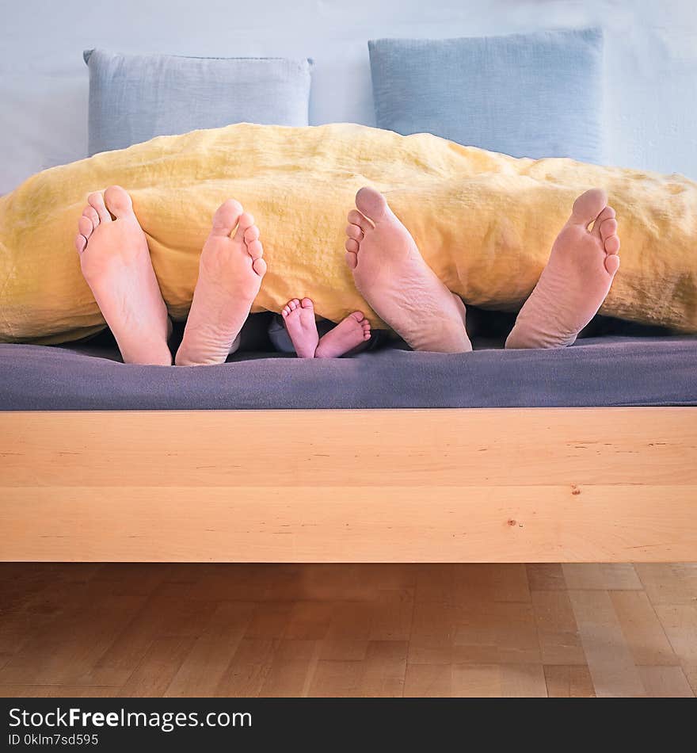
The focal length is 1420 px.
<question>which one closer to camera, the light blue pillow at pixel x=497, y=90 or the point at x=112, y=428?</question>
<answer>the point at x=112, y=428</answer>
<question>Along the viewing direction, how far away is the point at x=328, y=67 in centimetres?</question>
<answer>334 cm</answer>
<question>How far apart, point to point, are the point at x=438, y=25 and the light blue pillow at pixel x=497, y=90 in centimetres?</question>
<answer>38 cm</answer>
